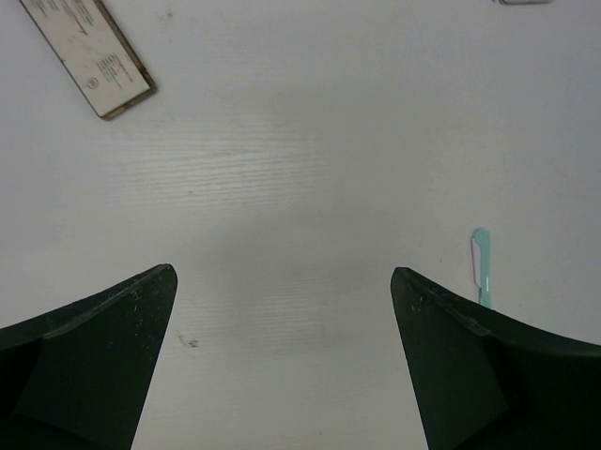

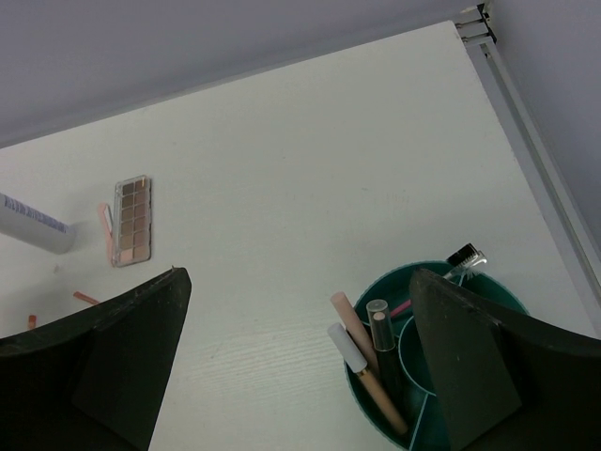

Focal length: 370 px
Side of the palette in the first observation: left.
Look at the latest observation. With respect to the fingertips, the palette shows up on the left side of the frame.
